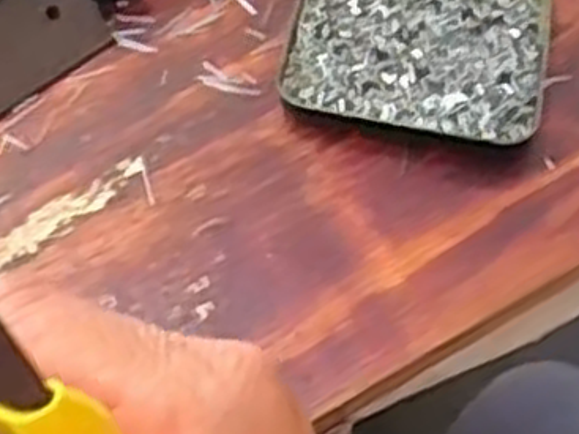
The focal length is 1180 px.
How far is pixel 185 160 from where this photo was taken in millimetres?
420

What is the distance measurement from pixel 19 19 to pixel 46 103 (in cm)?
3.4

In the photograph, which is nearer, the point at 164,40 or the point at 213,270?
the point at 213,270

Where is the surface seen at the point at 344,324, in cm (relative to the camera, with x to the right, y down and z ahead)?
(1.8, 3.4, 38.0)

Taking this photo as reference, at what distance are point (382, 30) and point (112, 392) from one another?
0.278 meters

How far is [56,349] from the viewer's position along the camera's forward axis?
0.195 metres

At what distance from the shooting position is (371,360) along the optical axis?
1.233 ft

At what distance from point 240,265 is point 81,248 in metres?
0.054

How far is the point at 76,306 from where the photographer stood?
7.90 inches

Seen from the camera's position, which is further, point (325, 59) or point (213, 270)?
point (325, 59)

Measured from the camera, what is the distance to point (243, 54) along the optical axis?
44.6 cm

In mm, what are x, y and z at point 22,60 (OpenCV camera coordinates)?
(-97, -57, 435)

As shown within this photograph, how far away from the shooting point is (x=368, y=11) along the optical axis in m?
0.447

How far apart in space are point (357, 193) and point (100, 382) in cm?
22.6

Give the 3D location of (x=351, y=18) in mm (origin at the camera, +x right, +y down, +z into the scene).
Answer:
(23, -75, 444)

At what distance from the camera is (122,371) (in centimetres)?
19.5

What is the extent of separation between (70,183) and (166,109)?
4.5cm

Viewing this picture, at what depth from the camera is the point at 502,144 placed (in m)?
0.413

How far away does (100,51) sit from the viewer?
0.443 m

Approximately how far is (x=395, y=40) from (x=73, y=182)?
0.427 ft
